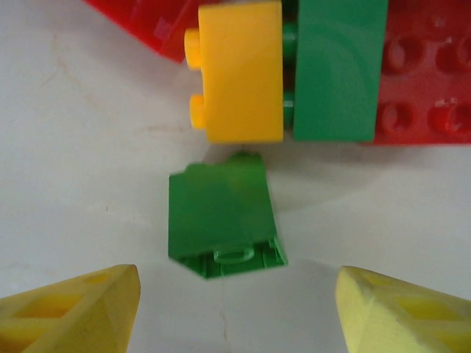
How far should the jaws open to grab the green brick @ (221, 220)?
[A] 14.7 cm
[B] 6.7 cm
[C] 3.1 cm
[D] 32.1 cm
C
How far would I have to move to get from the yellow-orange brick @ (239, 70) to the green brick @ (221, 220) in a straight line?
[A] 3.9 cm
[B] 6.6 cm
A
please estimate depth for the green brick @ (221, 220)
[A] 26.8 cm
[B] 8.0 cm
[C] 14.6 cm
B
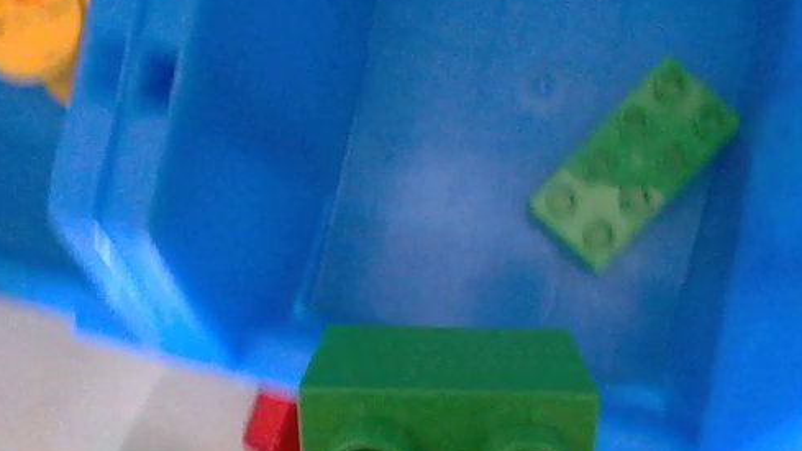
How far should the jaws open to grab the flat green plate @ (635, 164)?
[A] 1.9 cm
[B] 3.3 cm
B
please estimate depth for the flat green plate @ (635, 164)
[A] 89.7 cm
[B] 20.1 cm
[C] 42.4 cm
B
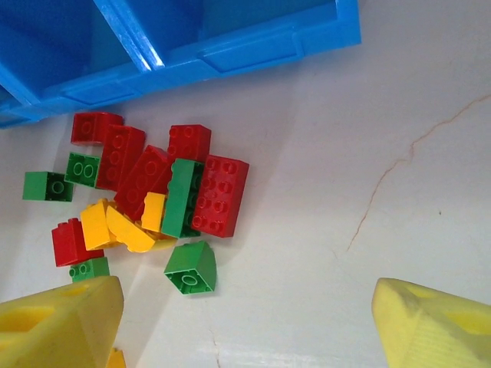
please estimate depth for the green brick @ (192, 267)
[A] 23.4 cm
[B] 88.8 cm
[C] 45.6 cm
A
